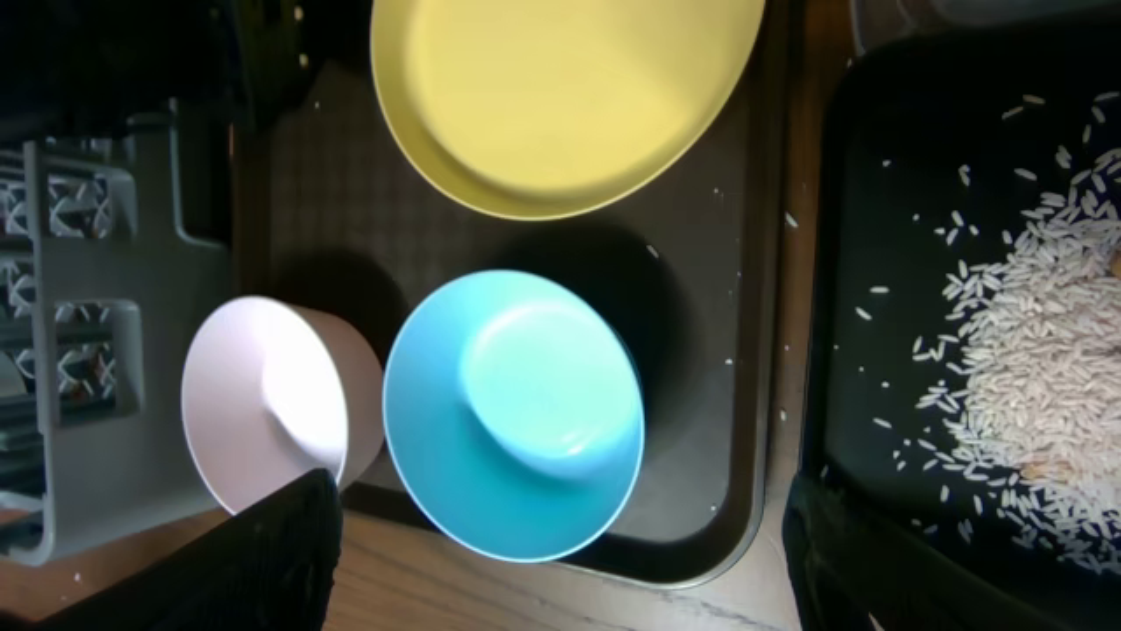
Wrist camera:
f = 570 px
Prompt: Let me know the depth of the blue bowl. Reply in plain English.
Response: I'd say 281 mm.

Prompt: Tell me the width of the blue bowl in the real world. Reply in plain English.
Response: Maybe 115 mm.

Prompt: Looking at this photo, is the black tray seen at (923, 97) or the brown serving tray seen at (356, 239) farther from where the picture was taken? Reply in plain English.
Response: The brown serving tray, I'd say.

